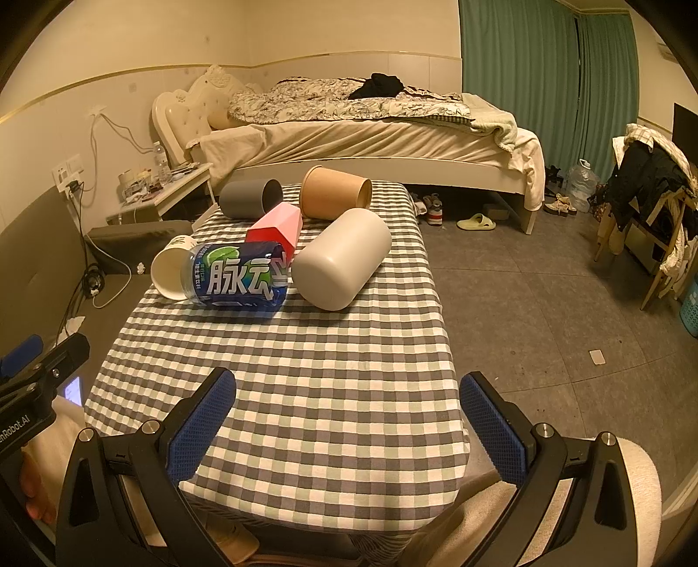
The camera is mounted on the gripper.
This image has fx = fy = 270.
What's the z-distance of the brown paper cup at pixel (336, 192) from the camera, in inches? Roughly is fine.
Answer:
14 inches
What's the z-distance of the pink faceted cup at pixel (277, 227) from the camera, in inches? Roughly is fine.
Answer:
11 inches
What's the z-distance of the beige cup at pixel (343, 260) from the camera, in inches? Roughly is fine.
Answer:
9 inches
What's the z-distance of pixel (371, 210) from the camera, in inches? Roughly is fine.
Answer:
17 inches
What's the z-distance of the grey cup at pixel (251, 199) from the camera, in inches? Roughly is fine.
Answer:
16 inches
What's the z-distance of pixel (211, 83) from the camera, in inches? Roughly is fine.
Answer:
51 inches
